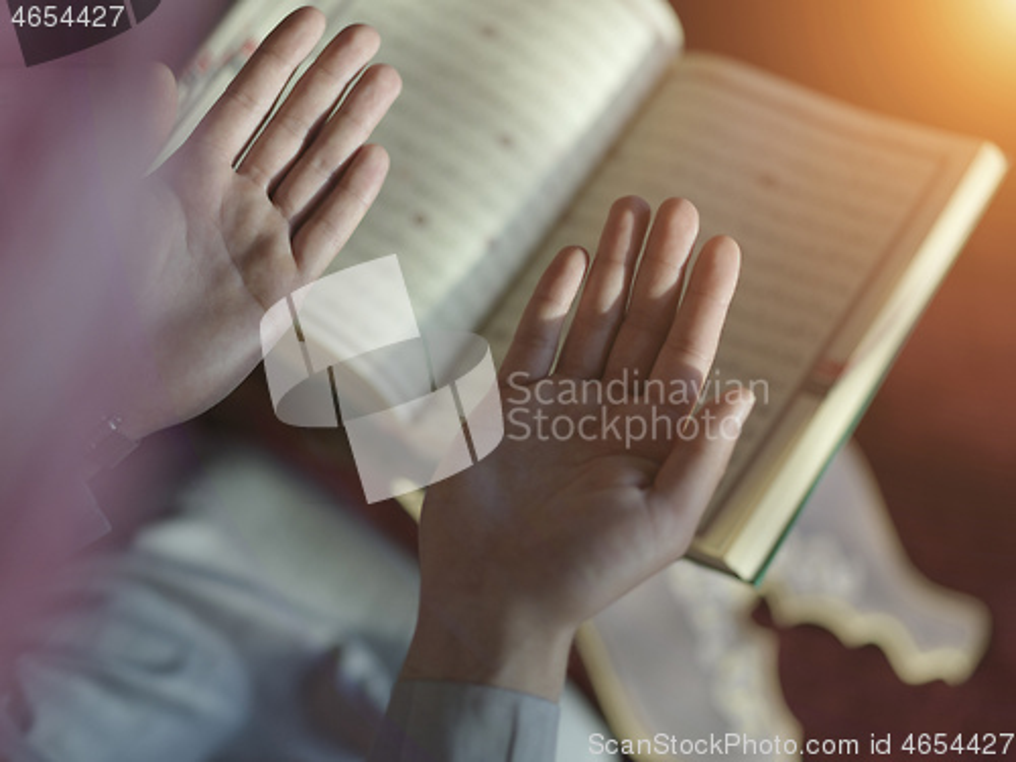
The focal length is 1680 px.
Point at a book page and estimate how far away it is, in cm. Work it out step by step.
Location: (779, 214)
Endpoints: (580, 198), (921, 234)
Size in pixels = √((921 − 580)² + (234 − 198)²) = 343 px
Actual size ≈ 14.5 cm
Depth = focal length × actual size ÷ size in pixels = 1680 × 14.5 ÷ 343 = 71.0 cm
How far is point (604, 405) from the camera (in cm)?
59.9
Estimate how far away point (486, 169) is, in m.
0.70
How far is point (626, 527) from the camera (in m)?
0.56
